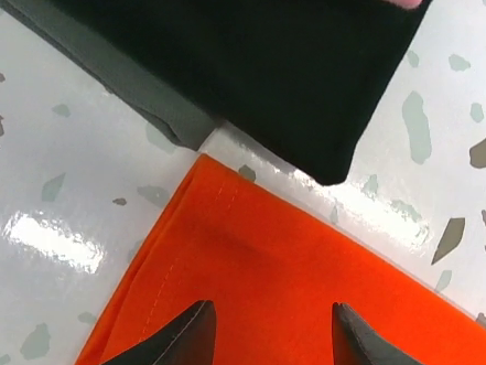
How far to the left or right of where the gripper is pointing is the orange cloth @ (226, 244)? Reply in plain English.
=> 0.021 m to the left, more or less.
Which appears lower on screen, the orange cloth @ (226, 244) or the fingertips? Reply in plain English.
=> In the 2D image, the fingertips appear lower than the orange cloth @ (226, 244).
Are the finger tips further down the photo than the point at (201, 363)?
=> No.
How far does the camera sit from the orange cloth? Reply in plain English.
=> That's 0.184 m.
